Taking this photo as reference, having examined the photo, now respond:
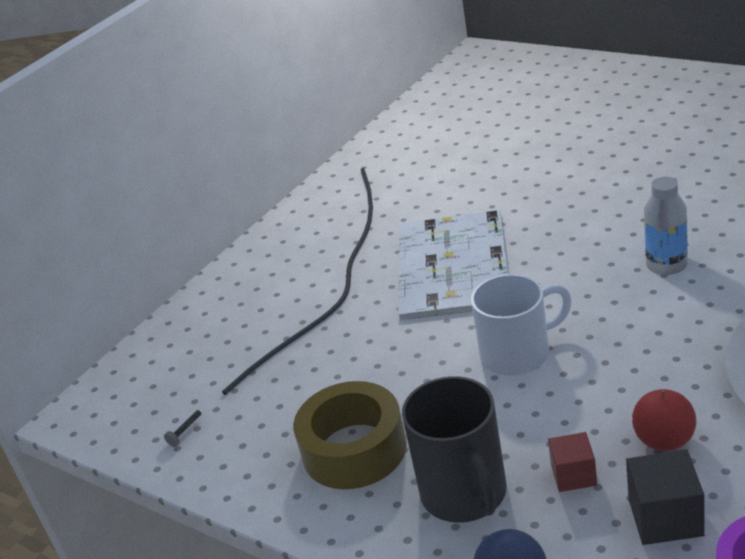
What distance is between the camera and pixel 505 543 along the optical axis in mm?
967

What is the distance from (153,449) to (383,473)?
279 millimetres

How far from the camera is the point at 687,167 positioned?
151.9 cm

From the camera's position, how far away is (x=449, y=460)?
3.385ft

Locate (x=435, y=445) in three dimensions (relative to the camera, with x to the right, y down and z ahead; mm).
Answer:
(58, 154, 1024)

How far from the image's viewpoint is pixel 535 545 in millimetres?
974

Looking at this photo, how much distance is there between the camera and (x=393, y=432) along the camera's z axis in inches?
44.79

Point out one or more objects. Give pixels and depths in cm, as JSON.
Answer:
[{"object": "mug", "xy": [517, 332], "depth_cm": 120.5}]

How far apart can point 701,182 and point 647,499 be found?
24.55 inches

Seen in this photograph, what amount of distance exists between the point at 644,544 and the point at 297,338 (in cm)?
51.4

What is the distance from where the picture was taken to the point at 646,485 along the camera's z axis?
1003 millimetres

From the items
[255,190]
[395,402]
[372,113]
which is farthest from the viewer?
[372,113]

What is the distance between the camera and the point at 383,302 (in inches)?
54.87

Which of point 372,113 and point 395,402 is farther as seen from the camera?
point 372,113

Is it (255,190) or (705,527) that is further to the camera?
(255,190)

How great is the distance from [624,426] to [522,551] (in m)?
0.241

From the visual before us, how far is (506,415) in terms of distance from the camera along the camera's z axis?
1191 mm

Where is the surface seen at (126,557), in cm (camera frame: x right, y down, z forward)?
(-34.0, 38.4, 152.3)
